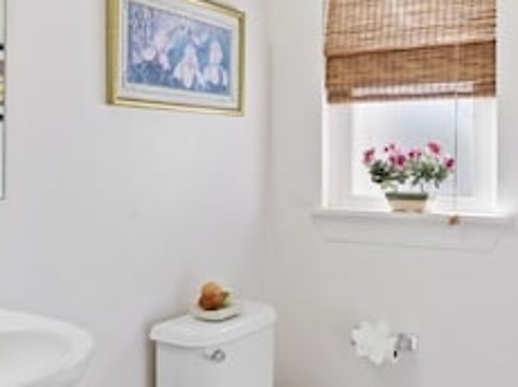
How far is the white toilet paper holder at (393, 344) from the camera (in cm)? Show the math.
Edge pixels: (352, 347), (417, 344)
True size ≈ 20.5 cm
Size in the image = sqrt((417 - 352)^2 + (347 - 344)^2) = 65 px
Focal length ≈ 630 px
Distance from the camera = focal length * true size / size in the image = 630 * 20.5 / 65 = 198.7 cm
